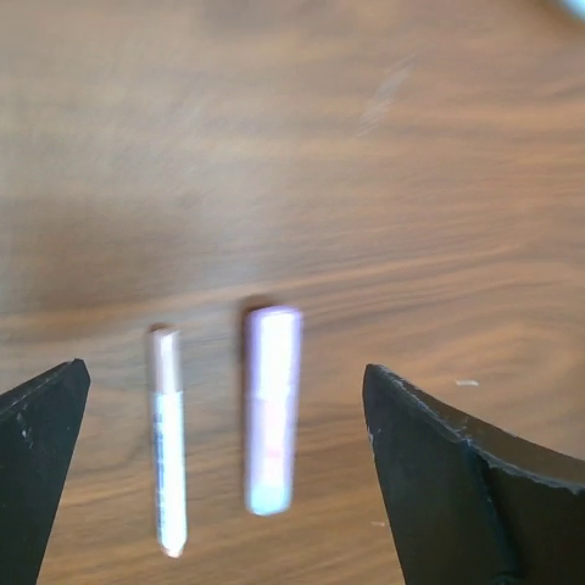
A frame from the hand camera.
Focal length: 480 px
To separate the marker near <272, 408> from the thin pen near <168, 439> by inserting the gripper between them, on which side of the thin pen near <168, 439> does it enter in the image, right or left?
right
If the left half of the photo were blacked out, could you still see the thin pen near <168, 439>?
no
